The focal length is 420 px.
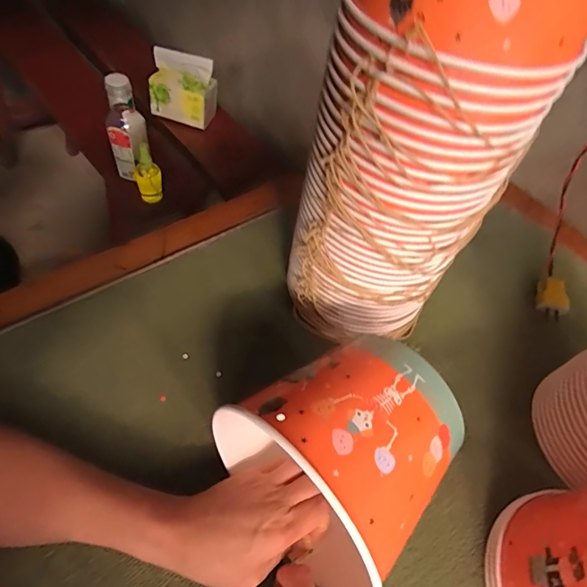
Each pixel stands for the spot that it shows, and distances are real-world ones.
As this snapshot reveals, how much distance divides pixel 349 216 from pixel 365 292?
8.9 centimetres

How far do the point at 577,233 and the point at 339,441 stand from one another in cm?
60.5

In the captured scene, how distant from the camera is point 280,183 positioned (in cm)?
65.6

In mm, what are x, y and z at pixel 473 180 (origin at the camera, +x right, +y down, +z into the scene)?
(128, -80, 293)

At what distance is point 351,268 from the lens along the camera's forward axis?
1.258ft

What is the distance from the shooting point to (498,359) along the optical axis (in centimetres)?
49.2

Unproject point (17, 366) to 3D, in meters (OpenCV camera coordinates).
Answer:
(-0.268, 0.072, 0.415)

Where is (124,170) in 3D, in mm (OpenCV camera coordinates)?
(-332, -242, 843)

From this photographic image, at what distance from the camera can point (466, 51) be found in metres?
0.227

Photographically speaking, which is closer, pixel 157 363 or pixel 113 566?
pixel 113 566

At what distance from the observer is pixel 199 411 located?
0.407 meters

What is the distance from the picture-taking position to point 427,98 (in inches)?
9.83

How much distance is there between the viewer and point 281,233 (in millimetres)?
558

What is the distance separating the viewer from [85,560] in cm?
32.3

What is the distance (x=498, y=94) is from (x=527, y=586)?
0.349 metres

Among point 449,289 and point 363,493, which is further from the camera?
point 449,289

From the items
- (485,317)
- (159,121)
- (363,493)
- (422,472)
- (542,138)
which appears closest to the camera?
(363,493)

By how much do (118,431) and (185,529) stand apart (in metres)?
0.139

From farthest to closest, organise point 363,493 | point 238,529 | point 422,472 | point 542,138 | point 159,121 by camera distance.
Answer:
point 159,121, point 542,138, point 238,529, point 422,472, point 363,493

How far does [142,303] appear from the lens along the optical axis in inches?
17.94

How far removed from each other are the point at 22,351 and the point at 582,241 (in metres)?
0.762

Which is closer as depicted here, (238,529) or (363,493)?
(363,493)

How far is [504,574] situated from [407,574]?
7.7 centimetres
